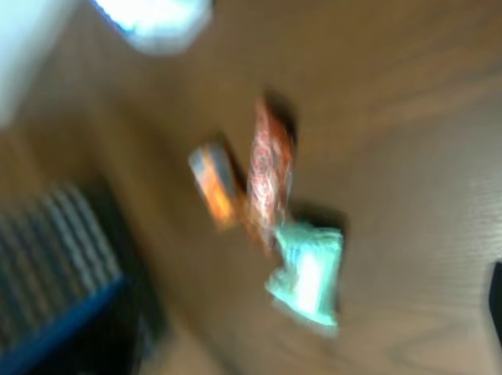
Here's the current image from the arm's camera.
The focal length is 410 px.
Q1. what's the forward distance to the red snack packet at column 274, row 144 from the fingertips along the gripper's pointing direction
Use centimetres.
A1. 29.4 cm.

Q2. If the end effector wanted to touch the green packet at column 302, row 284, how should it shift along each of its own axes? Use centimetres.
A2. Left: 0.2 cm, then down: 22.0 cm, then forward: 24.7 cm.

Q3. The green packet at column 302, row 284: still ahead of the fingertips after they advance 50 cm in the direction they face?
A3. No.

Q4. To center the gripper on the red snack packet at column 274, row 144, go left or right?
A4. Left.

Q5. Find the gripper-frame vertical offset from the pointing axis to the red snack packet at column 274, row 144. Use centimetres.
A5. Down: 8.6 cm.

